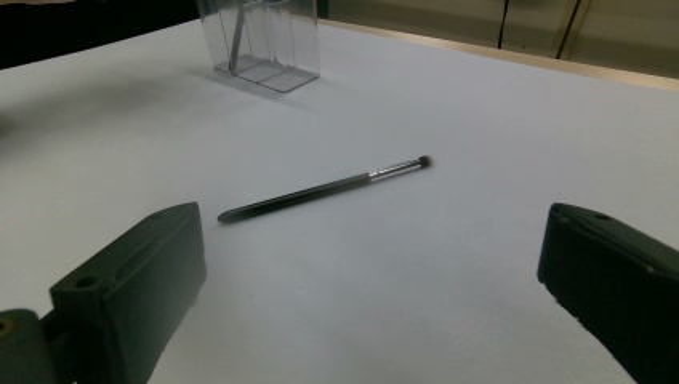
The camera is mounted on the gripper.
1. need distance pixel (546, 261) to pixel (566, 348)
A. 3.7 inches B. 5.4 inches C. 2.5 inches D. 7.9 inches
A
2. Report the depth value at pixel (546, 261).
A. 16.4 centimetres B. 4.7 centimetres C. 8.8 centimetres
C
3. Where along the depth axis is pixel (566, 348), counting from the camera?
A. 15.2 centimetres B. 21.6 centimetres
A
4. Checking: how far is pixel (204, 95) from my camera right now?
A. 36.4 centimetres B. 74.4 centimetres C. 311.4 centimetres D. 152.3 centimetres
A
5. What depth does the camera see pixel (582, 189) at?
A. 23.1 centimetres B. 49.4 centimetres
A
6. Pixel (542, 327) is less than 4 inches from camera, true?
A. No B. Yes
A
